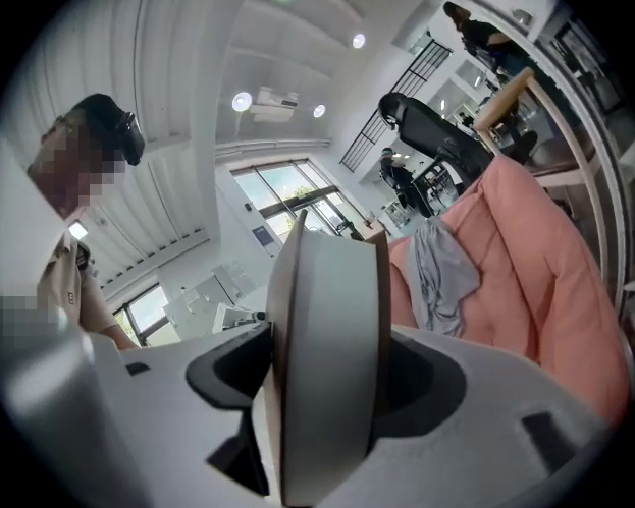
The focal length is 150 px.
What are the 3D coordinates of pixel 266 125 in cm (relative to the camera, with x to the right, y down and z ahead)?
(-168.7, -420.9, 400.7)

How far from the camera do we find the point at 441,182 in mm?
3521

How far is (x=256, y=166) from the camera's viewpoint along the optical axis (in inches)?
180.24

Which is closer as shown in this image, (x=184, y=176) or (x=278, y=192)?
(x=184, y=176)

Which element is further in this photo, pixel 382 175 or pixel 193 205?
pixel 382 175

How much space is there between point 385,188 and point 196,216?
804.1cm

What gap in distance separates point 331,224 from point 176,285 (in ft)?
14.078

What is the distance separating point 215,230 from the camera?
2533 millimetres

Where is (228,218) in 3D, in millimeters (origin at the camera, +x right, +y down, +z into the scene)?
(-1954, -777, 3065)

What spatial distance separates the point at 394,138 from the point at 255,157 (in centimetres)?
501.3

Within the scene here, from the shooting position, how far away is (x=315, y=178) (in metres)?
5.656

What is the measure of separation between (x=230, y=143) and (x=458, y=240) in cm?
523.9

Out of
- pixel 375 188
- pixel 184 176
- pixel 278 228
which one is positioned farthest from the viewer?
pixel 375 188

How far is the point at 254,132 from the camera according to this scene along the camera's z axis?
3941 mm

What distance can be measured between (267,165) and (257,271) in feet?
13.271

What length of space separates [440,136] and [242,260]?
10.490 ft

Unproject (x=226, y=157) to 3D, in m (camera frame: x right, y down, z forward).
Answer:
(-2.678, -2.831, 3.673)

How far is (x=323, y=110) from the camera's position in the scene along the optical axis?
4.463 meters

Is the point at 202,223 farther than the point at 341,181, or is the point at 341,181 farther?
the point at 341,181

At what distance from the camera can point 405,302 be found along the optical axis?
1.641 feet

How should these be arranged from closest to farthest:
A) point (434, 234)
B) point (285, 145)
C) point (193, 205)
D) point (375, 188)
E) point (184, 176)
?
point (434, 234) → point (184, 176) → point (193, 205) → point (285, 145) → point (375, 188)

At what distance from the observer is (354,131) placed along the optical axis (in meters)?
5.243

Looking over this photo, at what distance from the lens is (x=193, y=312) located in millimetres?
1747
